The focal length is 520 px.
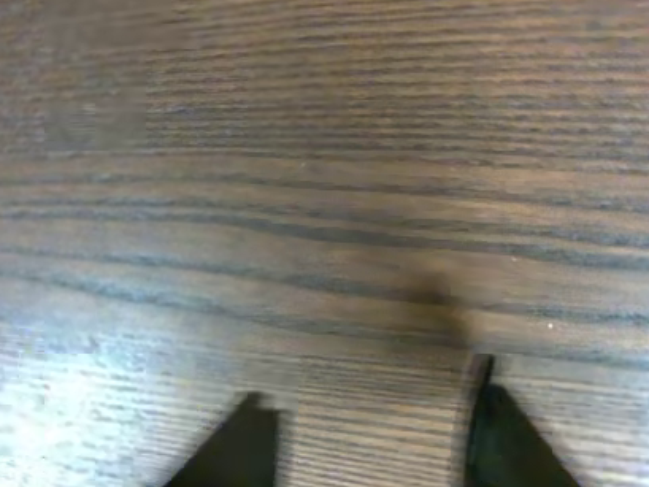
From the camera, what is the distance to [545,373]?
101 mm

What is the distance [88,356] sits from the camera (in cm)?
13.5

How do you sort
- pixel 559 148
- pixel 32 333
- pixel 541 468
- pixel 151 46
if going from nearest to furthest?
pixel 541 468, pixel 559 148, pixel 151 46, pixel 32 333

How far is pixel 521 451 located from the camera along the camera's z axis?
0.221 ft

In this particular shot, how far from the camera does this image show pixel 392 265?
106 millimetres

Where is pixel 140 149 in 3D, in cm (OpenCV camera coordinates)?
(-4.2, -2.1, 11.9)

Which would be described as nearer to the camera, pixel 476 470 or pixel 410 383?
pixel 476 470

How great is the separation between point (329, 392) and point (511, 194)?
59 mm

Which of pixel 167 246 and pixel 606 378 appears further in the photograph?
pixel 167 246

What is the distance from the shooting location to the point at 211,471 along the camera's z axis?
64mm

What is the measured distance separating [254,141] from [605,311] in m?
0.078

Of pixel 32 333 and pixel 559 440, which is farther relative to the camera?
pixel 32 333

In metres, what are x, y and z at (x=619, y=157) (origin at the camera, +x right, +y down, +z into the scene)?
(0.053, -0.015, 0.090)

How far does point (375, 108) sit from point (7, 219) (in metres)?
0.099

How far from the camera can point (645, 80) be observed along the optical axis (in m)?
0.086

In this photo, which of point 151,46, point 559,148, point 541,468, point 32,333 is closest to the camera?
point 541,468

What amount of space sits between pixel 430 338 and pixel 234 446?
5.1 centimetres

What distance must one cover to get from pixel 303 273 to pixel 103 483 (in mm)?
86

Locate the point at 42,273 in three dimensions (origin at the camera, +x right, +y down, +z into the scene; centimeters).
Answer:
(-7.2, 0.8, 13.4)

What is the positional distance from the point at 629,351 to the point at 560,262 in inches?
0.84

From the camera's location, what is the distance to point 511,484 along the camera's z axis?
63 mm

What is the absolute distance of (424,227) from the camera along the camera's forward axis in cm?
10.3

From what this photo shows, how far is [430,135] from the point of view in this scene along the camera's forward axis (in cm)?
9.9
